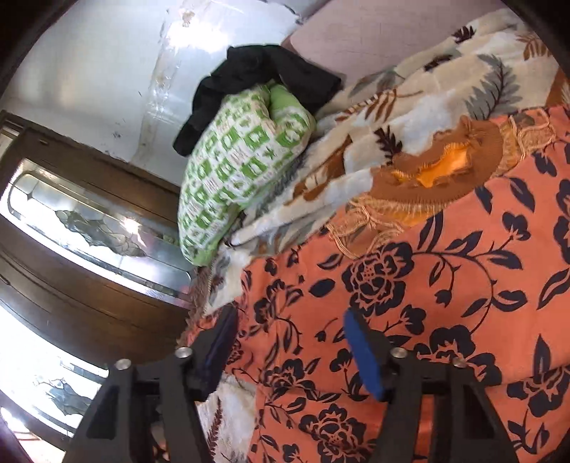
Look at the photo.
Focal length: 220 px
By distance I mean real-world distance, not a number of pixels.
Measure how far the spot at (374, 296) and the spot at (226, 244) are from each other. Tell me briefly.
48.7 centimetres or so.
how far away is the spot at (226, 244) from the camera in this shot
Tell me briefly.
That's 59.2 centimetres.
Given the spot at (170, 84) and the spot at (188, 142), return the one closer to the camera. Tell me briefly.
Going with the spot at (188, 142).
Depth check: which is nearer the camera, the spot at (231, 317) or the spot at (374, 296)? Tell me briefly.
The spot at (231, 317) is closest.
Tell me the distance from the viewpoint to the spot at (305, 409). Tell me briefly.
About 17.8 centimetres.
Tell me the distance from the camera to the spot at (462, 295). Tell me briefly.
Roughly 11.6 centimetres from the viewpoint.
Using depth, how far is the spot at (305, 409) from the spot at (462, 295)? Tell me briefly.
I'd say 17.7 centimetres.
